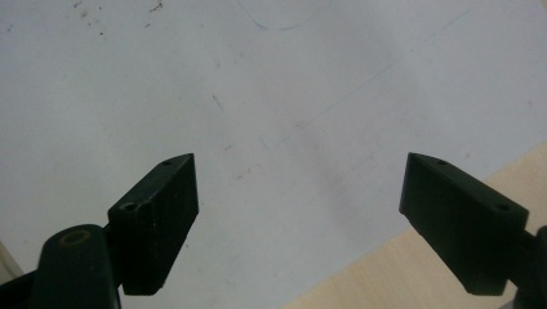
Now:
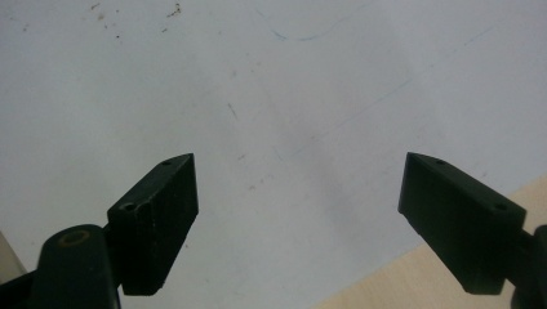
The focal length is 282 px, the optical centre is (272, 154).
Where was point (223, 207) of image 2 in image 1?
[213, 198]
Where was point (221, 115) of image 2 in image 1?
[206, 107]
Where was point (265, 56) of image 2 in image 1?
[247, 46]
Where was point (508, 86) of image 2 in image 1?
[489, 67]
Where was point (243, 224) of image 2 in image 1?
[232, 214]
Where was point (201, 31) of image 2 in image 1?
[184, 25]
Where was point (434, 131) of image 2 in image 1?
[417, 115]
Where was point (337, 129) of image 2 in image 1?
[321, 116]
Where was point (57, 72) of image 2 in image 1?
[43, 71]
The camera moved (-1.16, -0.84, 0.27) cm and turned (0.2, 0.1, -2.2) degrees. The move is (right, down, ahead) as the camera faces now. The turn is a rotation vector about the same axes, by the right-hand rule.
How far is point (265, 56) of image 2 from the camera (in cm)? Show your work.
Same point in image 1: (247, 46)
Lens distortion: small
With the camera's turn undone = (247, 46) rotated by (-0.2, -0.1, 2.2) degrees = (251, 46)
Disparity in x = 251 - 265 = -14 px
Pixels from centre = 251 - 272 = -21 px
Depth = (focal length * move right - pixels from centre * move ahead) / disparity = (282 * (-1.16) - (-21) * 0.27) / (-14) = (-327.12 - (-5.67)) / (-14) = -321.45 / (-14) = 23.0 cm
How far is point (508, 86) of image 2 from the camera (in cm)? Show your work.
Same point in image 1: (489, 67)
Lens distortion: small
With the camera's turn undone = (489, 67) rotated by (-0.2, -0.1, 2.2) degrees = (491, 77)
Disparity in x = 491 - 508 = -17 px
Pixels from centre = 491 - 272 = 219 px
Depth = (focal length * move right - pixels from centre * move ahead) / disparity = (282 * (-1.16) - 219 * 0.27) / (-17) = (-327.12 - 59.13) / (-17) = -386.25 / (-17) = 22.7 cm
